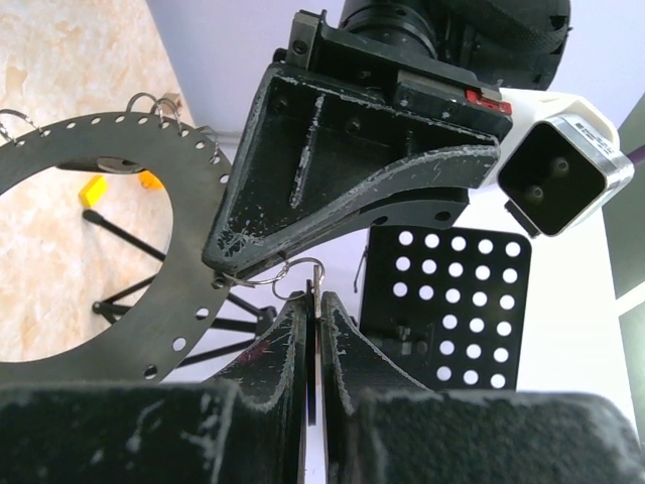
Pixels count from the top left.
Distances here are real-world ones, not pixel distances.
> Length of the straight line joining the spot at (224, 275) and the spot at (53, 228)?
Estimated: 56.4 centimetres.
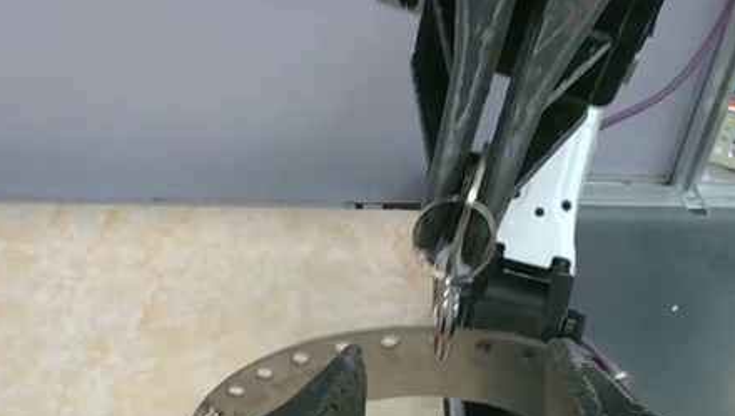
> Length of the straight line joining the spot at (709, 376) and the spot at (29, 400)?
Estimated: 55.7 centimetres.
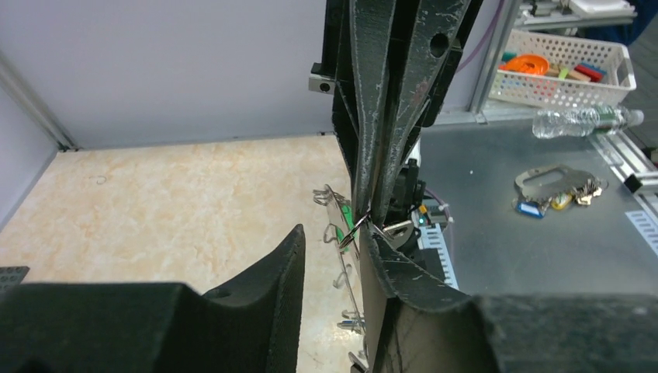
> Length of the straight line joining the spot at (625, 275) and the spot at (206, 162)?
Estimated: 80.0 centimetres.
